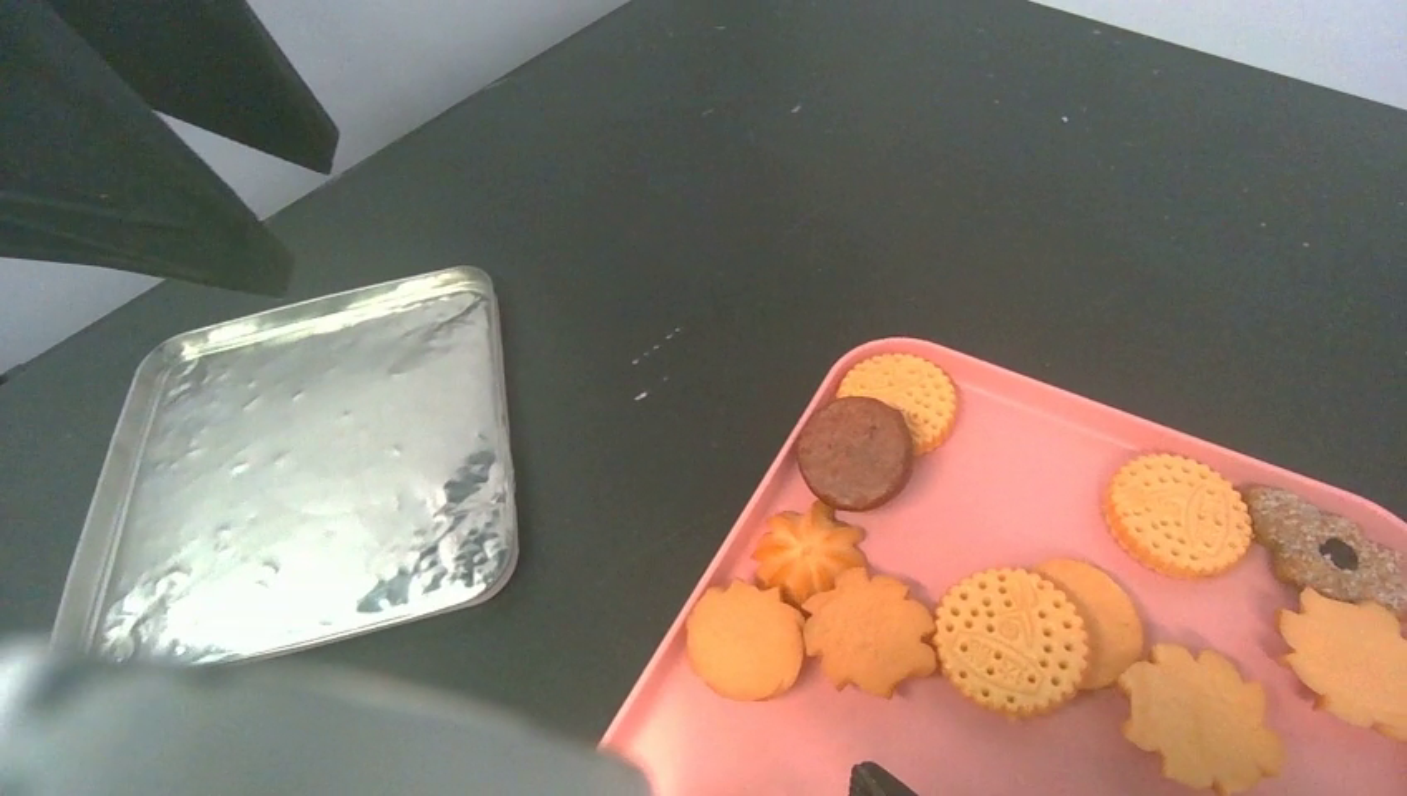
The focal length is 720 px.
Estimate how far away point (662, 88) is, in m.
0.472
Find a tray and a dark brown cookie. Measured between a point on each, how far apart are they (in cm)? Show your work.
Tray: pixel (301, 523), depth ≈ 30.4 cm
Dark brown cookie: pixel (856, 440), depth ≈ 27.0 cm
Offset in the image plane ≈ 23.2 cm
Depth offset = 30.4 − 27.0 = 3.4 cm
Total distance = √(offset in the image plane² + depth offset²) = √(23.2² + 3.4²) = 23.4 cm
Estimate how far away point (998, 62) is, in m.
0.447
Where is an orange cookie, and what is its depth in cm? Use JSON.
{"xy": [1175, 506], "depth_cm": 25.5}
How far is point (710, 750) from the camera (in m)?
0.236
